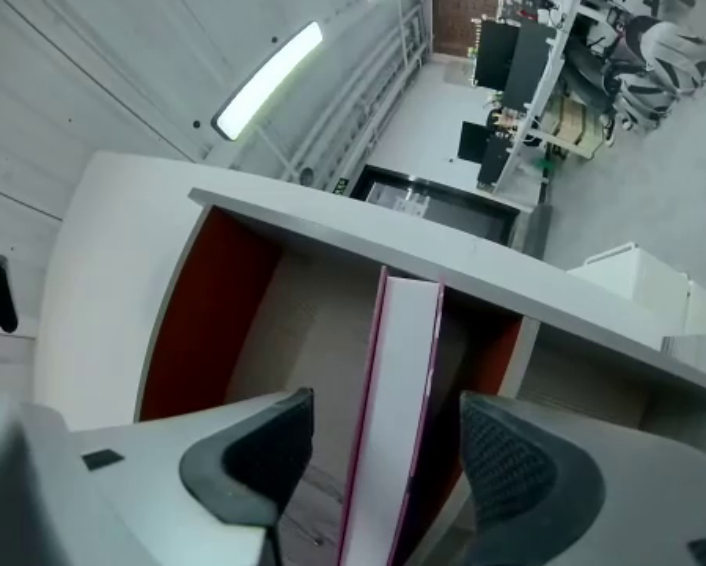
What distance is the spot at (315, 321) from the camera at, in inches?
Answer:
11.6 inches
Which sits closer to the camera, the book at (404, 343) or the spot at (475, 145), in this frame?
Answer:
The book at (404, 343)
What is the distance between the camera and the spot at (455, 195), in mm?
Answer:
2928 millimeters
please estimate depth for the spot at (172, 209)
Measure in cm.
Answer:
44.2 centimeters
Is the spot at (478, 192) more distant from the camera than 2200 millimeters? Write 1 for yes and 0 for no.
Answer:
1
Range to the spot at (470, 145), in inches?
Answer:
95.3 inches
